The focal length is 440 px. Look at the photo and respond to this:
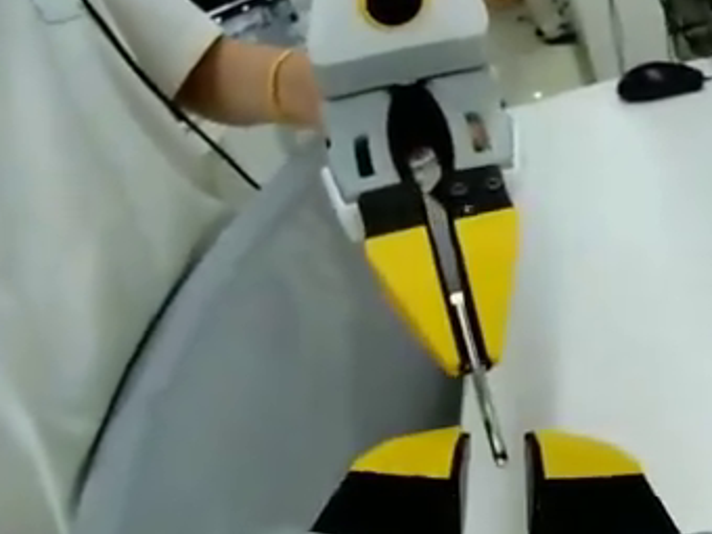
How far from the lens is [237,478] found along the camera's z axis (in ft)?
0.736

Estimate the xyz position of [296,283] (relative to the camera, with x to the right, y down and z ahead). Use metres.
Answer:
(-0.039, 0.011, 0.290)

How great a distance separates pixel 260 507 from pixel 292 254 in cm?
16.0

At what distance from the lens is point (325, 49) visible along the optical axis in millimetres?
168

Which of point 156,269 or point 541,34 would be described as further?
point 541,34

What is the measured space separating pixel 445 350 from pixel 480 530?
14.5 cm

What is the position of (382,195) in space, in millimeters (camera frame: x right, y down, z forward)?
(9, -24, 152)

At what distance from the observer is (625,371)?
0.216 metres

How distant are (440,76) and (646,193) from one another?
0.787 ft

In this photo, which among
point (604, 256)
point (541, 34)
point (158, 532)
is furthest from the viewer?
point (541, 34)

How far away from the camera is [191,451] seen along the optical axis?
0.216m

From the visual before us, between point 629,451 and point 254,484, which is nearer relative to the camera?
point 629,451

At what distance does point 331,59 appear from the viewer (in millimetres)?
171

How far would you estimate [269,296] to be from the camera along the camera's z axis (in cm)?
27.5

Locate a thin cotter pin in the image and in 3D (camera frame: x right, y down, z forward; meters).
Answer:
[461,321], at (0.030, 0.016, 0.124)

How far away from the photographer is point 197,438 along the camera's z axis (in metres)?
0.221

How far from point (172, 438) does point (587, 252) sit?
0.305 metres

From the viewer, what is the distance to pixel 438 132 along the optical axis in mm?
183
